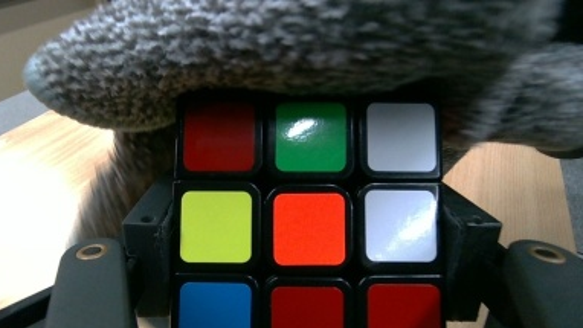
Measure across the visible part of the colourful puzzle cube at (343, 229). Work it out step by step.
Physical size ≈ 6.2 cm
Edge pixels: (177, 227), (438, 231)
Apparent size = √((438 − 177)² + (231 − 227)²) = 261 px
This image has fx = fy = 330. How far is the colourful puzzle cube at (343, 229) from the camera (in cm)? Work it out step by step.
Distance = focal length × physical size / apparent size = 330 × 6.2 / 261 = 7.8 cm
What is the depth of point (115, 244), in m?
0.074
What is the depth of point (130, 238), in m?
0.076
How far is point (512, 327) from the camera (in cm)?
6.4
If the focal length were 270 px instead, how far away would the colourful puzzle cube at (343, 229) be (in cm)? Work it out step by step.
Distance = focal length × physical size / apparent size = 270 × 6.2 / 261 = 6.4 cm
